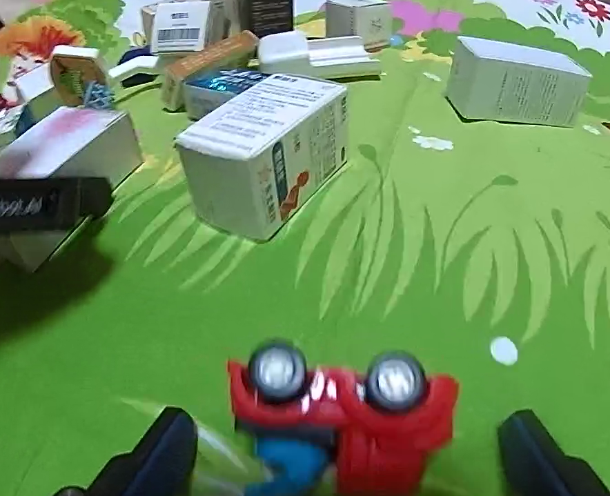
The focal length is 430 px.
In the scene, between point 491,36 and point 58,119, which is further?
point 491,36

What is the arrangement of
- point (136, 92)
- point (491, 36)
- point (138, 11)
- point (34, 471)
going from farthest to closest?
point (138, 11) → point (491, 36) → point (136, 92) → point (34, 471)

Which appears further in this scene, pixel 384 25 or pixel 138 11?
pixel 138 11

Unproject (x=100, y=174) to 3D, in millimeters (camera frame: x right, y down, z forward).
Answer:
(-102, -38, 192)

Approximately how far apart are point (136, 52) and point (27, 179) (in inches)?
9.27

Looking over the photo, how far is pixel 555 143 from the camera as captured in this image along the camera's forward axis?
0.698 feet

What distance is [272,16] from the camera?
0.999ft

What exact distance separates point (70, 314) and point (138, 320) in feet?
0.11

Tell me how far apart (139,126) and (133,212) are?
3.69 inches

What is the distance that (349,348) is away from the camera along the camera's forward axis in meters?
0.13

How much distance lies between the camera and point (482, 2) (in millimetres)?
360

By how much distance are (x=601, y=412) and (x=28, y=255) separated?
235 millimetres

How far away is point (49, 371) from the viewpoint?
0.13 meters

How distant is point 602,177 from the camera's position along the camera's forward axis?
0.621ft

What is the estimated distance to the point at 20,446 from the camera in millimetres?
110

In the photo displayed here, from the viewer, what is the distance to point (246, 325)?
14.0 cm

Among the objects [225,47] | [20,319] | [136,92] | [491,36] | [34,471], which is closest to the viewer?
[34,471]

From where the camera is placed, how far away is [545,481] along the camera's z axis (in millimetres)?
71

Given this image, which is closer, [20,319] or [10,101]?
[20,319]

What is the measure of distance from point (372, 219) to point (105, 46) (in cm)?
39.9

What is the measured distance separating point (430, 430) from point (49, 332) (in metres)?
0.14

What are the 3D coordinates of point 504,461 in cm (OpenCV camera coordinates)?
(5.5, 5.8, 9.7)

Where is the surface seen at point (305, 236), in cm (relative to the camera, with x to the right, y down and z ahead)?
(0.0, -0.5, 16.7)
